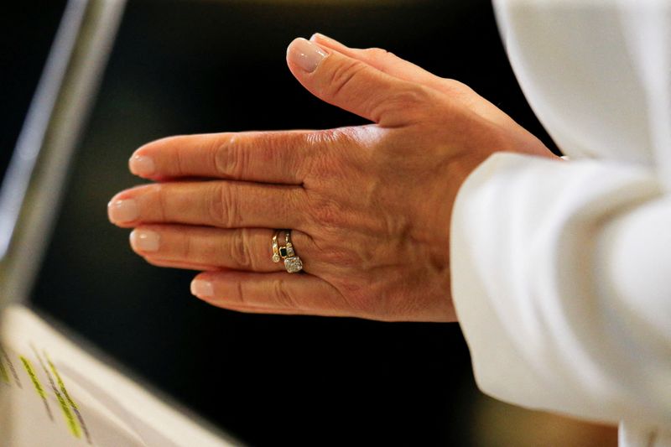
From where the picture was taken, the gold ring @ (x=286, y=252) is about 43.4 cm away.
